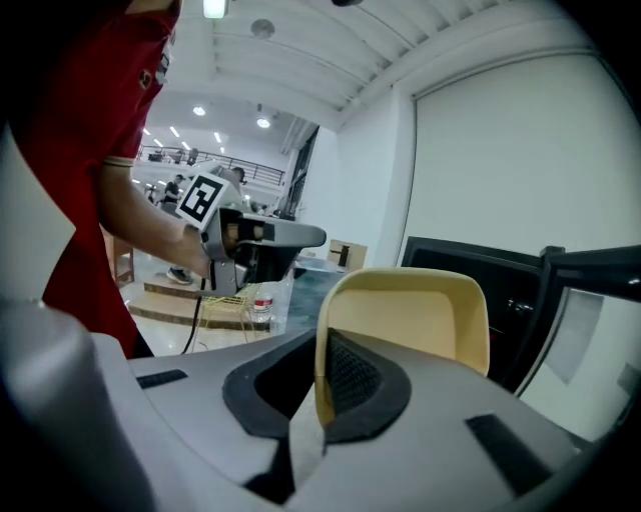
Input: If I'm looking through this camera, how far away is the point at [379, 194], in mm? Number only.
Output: 1086
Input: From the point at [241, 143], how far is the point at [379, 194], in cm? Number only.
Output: 711.9
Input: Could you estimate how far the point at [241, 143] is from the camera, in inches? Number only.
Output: 203.0
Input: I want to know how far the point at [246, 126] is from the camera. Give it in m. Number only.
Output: 4.655
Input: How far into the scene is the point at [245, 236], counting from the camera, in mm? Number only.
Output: 177
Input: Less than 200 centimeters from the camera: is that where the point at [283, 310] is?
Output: yes
